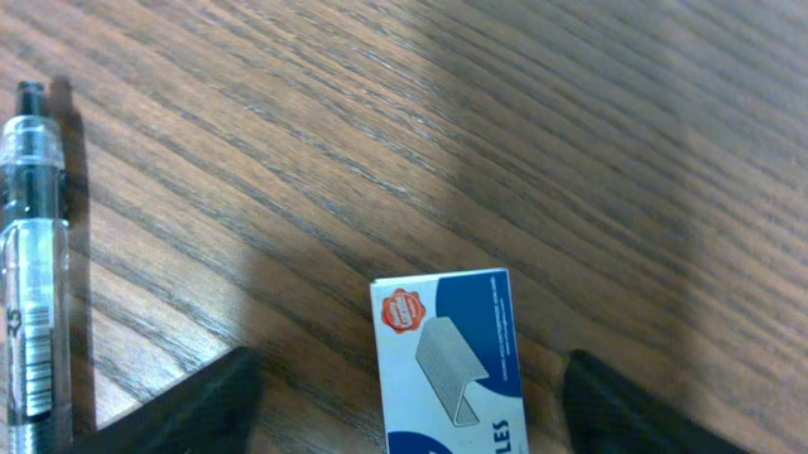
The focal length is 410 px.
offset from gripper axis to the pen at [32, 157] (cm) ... 8.4 left / 4.6 up
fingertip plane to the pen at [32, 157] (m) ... 0.018
